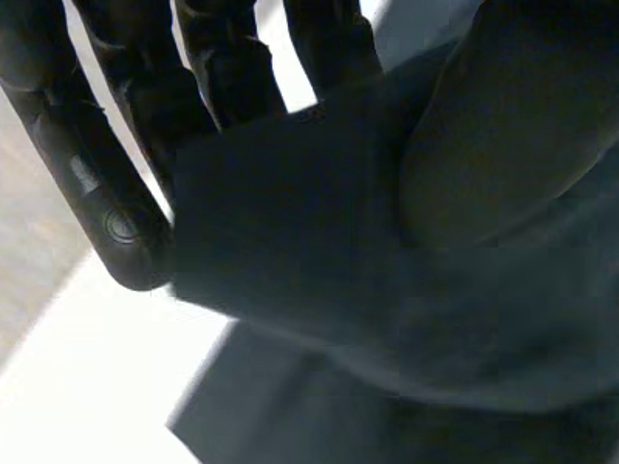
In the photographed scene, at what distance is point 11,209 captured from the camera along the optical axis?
0.678 meters

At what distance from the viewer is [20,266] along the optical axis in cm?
69.6

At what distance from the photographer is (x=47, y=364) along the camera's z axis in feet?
2.029

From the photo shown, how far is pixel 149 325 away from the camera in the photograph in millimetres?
510

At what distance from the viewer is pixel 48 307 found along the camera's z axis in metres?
0.717

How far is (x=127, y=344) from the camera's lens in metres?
0.516

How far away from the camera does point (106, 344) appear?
0.546 m
